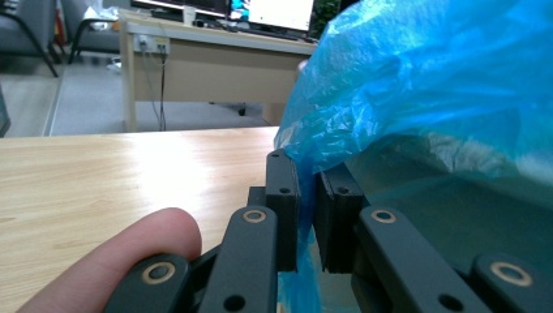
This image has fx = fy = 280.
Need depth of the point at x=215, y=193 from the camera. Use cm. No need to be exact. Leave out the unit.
38
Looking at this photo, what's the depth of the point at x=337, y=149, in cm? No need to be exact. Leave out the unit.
10
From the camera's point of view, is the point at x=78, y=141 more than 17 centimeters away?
yes
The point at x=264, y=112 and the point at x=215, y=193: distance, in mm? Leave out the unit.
2339
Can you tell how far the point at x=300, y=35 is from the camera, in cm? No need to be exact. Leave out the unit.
218
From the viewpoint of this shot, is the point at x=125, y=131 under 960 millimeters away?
no
